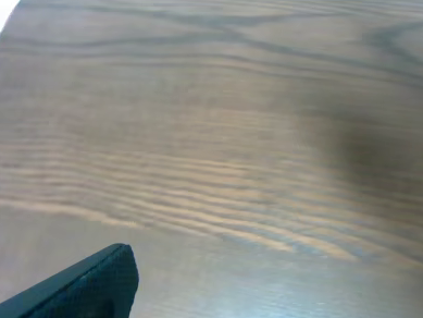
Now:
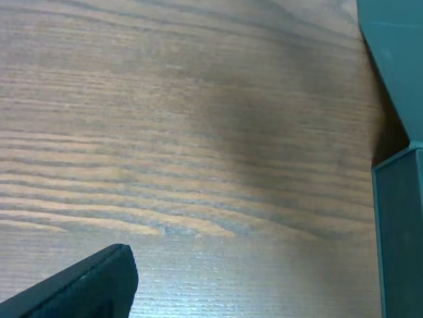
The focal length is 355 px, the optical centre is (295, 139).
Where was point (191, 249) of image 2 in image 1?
[319, 268]
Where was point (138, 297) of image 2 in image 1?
[273, 304]
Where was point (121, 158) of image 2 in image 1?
[263, 183]
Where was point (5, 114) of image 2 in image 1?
[182, 144]
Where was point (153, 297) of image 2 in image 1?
[285, 307]
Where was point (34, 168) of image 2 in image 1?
[200, 187]
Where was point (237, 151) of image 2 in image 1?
[362, 183]
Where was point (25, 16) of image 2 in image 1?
[199, 69]
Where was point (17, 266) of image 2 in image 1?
[185, 264]
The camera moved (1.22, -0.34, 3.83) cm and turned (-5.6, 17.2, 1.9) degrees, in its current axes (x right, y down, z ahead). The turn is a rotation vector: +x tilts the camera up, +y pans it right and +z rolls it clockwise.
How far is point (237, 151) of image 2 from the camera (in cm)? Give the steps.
In image 1: (362, 183)
Lens distortion: small
Corrected for the turn = (362, 183) rotated by (5.6, -17.2, -1.9) degrees = (255, 147)
Disparity in x = 255 - 237 = 18 px
Pixels from centre = 255 - 295 = -40 px
Depth = (focal length · move right - pixels from centre · move ahead) / disparity = (355 · 1.22 - (-40) · 3.83) / 18 = (433.1 - (-153.2)) / 18 = 586.3 / 18 = 32.6 cm
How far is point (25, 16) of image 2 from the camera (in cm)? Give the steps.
In image 1: (199, 69)
Lens distortion: too large to triangulate
Estimated depth ≈ 32.9 cm
